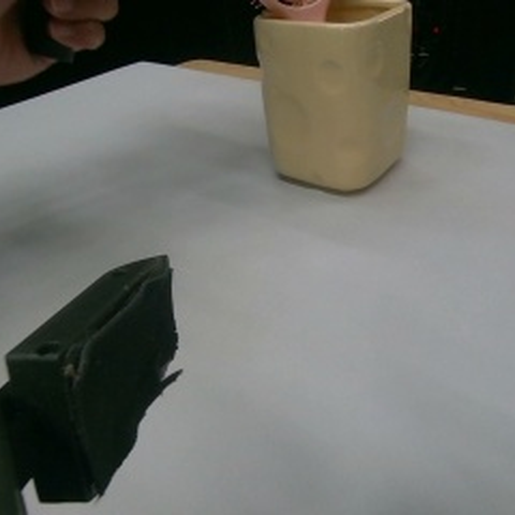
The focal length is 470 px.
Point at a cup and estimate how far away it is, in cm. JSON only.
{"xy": [335, 63], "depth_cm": 26.9}
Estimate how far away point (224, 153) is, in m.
0.40
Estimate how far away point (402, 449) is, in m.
0.18
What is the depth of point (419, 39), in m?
1.77
